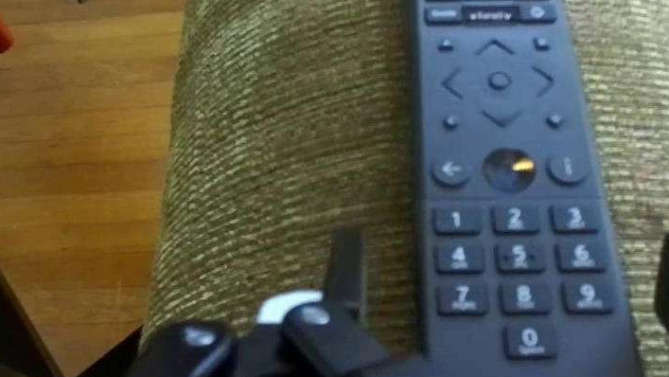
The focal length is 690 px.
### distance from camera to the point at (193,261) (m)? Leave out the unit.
0.221

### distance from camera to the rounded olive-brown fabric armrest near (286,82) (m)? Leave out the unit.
0.228

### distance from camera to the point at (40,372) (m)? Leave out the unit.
0.860

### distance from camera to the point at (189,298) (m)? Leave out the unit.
0.216

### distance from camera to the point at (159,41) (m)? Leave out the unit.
1.232

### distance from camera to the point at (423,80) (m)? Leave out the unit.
0.180

